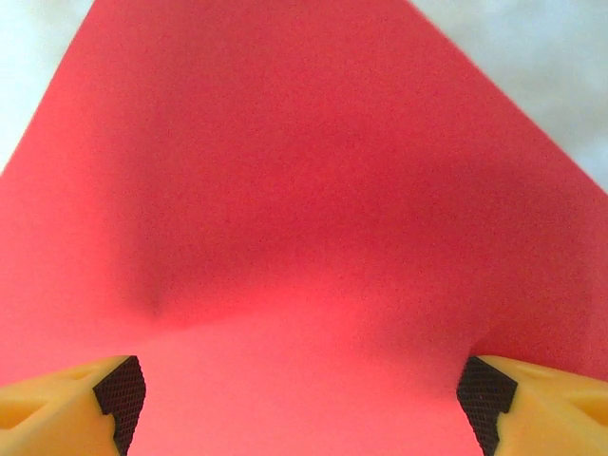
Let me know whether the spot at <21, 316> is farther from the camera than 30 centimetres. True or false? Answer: False
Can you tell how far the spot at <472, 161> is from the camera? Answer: 8.0 centimetres
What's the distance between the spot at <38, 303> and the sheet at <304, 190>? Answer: 8.9 centimetres
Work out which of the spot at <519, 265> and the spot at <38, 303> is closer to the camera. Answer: The spot at <519, 265>
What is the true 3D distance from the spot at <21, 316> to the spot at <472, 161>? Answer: 13.5 centimetres
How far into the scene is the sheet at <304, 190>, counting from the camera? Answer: 9.0 centimetres
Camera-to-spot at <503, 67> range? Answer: 7.4 centimetres
